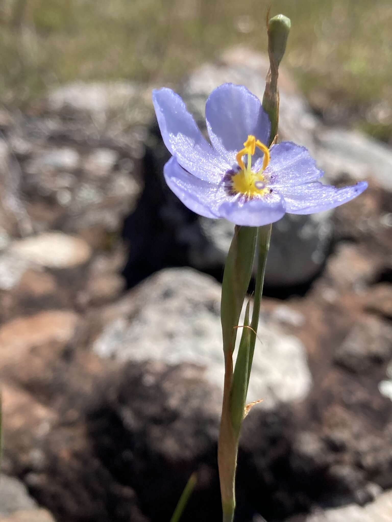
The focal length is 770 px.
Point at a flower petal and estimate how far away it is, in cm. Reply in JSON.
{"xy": [186, 136], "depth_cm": 13.0}
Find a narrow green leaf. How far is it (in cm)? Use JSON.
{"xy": [258, 288], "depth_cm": 12.3}
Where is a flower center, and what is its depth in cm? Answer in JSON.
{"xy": [246, 172], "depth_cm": 13.3}
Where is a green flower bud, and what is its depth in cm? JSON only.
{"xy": [278, 37], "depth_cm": 11.9}
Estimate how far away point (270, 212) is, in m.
0.11
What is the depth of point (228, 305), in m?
0.12
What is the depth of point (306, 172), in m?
0.14
